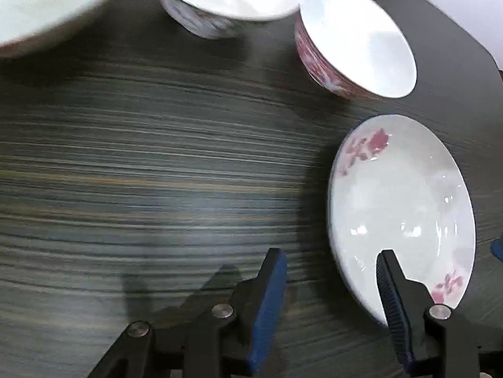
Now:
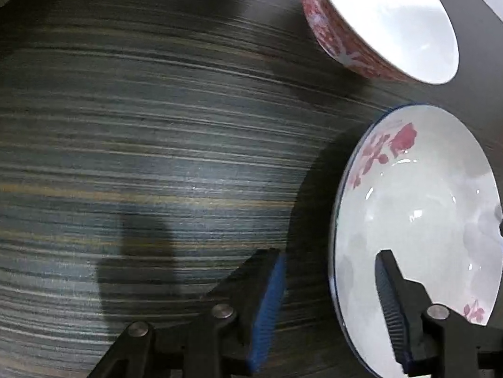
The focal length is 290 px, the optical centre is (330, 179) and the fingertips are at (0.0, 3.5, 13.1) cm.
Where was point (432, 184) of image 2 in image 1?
[405, 175]
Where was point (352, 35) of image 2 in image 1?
[334, 69]
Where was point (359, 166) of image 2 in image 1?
[344, 162]
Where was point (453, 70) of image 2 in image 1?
[411, 86]
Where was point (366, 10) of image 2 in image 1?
[345, 45]
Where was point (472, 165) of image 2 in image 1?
[438, 160]
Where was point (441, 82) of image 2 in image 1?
[401, 96]
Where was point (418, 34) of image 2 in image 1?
[385, 61]
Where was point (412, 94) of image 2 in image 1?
[382, 108]
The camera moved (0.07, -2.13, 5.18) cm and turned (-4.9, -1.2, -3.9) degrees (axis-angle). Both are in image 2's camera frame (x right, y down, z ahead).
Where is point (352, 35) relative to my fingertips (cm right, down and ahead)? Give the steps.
Match in image 1: (334, 69)
Lens distortion: too large to triangulate
Depth ~ 11.2 cm
Right of the camera ~ 1.0 cm
Down from the camera ~ -6.1 cm
Offset = (right, down, depth) - fingertips = (1.0, -6.1, 11.2) - (0.0, 3.5, 13.1) = (1.0, -9.6, -1.9) cm
Between the fingers? no
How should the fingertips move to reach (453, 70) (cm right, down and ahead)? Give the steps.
Match in image 1: (411, 86)
Lens distortion: too large to triangulate
Depth ~ 15.3 cm
Right of the camera ~ 7.4 cm
Down from the camera ~ -6.5 cm
Offset = (right, down, depth) - fingertips = (7.4, -6.5, 15.3) - (0.0, 3.5, 13.1) = (7.4, -10.0, 2.2) cm
Between the fingers? no
